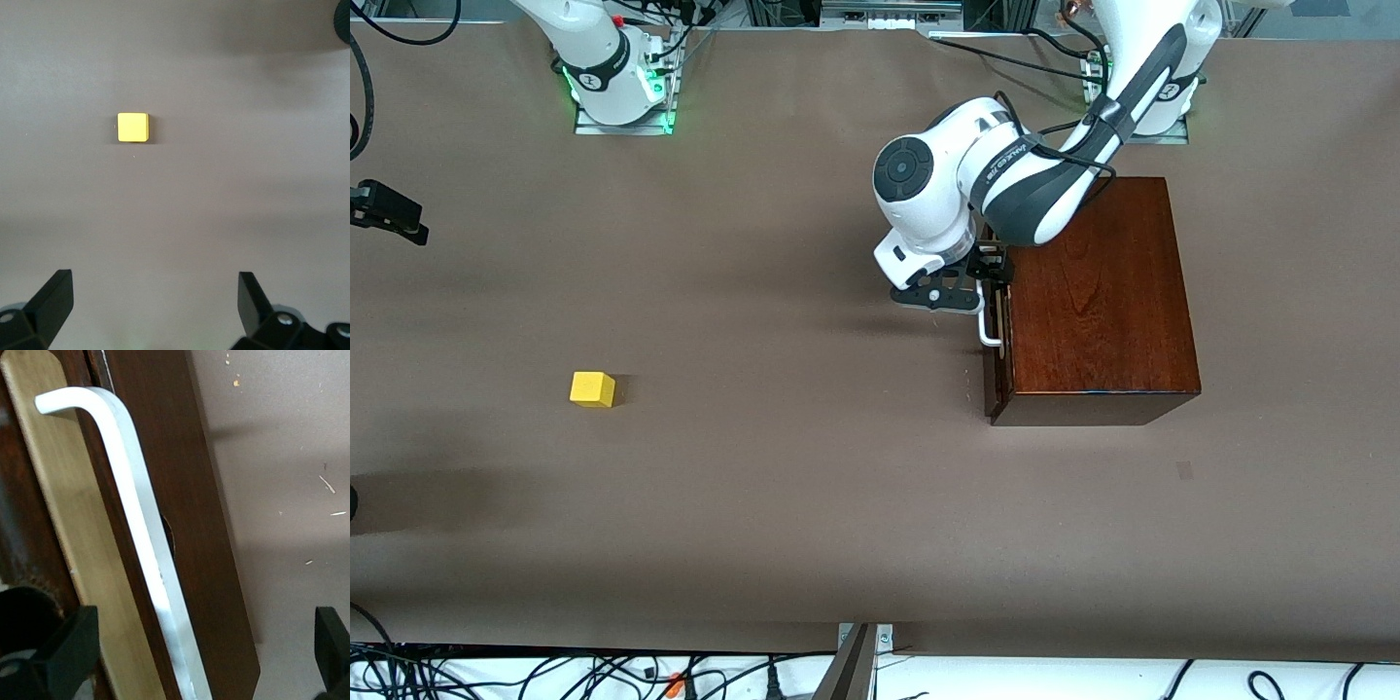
- By how much, and which way, is the white bar handle at pixel x=139, y=518 off to the side of the gripper? I need it in m. Leave out the unit. Positive means right.
= -0.022
- To get the white bar handle at pixel x=139, y=518 straight ahead of the gripper, up or down in its camera view?
= up
